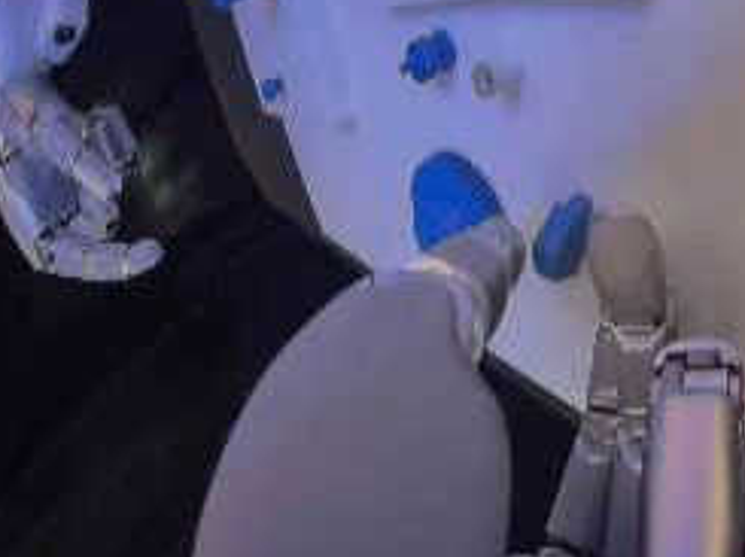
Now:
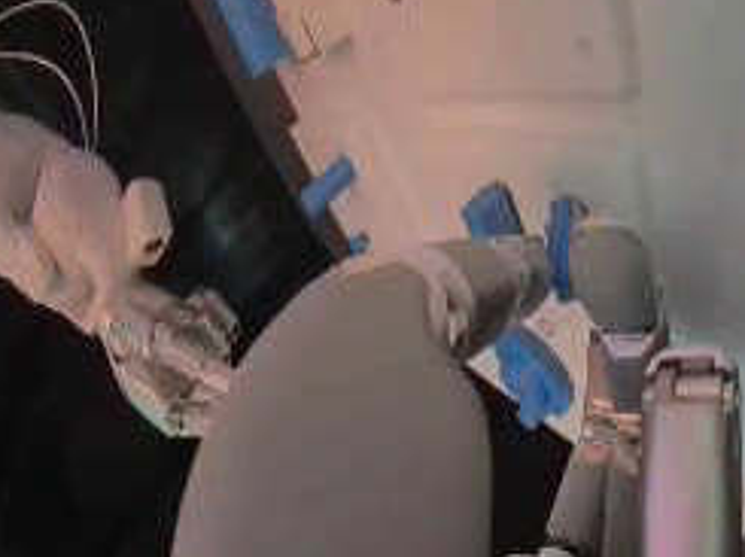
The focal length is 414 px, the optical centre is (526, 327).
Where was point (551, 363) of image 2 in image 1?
[481, 189]
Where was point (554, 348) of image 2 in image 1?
[487, 170]
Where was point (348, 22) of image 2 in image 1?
out of view
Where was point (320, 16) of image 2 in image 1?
out of view
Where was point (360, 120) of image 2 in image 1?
out of view
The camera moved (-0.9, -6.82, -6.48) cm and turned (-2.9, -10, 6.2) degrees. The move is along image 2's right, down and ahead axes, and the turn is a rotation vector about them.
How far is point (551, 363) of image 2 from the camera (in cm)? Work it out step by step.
In image 1: (481, 189)
Lens distortion: too large to triangulate
Depth ~ 22.7 cm
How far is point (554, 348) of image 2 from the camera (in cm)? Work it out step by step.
In image 1: (487, 170)
Lens distortion: too large to triangulate
Depth ~ 22.7 cm
